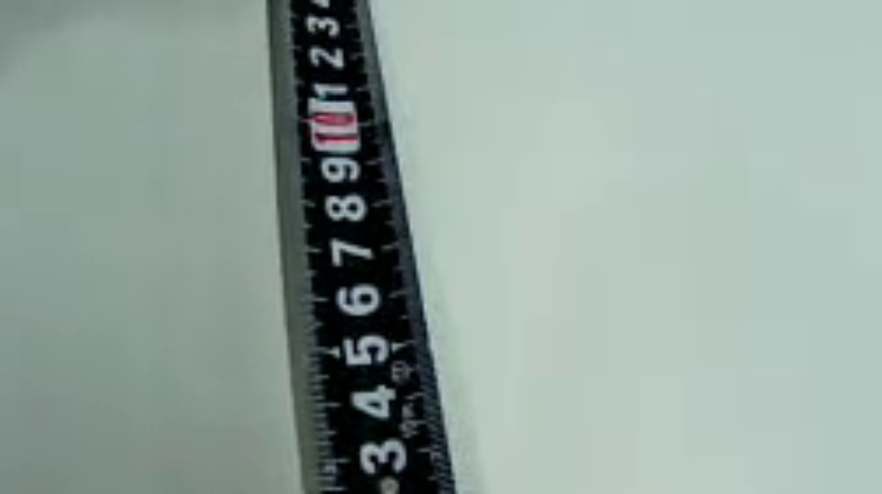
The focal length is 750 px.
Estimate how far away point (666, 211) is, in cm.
15.4
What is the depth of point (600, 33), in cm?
17.6
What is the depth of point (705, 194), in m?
0.156
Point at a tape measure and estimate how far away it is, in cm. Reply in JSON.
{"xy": [376, 450], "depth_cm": 12.0}
